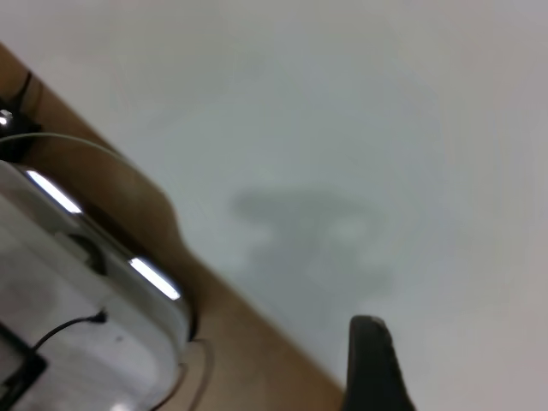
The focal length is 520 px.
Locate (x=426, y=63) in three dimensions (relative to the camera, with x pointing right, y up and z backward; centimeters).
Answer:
(15.1, 14.0, -50.3)

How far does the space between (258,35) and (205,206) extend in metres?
0.17

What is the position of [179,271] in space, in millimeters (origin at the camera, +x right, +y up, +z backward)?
(-87, -59, -504)

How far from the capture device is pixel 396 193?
0.51 m

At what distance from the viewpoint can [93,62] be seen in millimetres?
490

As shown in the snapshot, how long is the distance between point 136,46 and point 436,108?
0.954 ft

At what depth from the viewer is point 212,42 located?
494 mm

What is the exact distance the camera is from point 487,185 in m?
0.51

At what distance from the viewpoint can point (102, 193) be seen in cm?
49.7

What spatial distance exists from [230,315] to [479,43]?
355mm

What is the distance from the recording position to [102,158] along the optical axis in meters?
0.50

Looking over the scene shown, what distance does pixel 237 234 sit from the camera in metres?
0.51

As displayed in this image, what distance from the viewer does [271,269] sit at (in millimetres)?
508

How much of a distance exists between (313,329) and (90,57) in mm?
335

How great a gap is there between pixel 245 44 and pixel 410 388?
37.1 centimetres

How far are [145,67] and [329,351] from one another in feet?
1.07

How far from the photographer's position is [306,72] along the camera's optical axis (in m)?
0.50

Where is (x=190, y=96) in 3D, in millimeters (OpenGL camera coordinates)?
(-75, 108, -496)
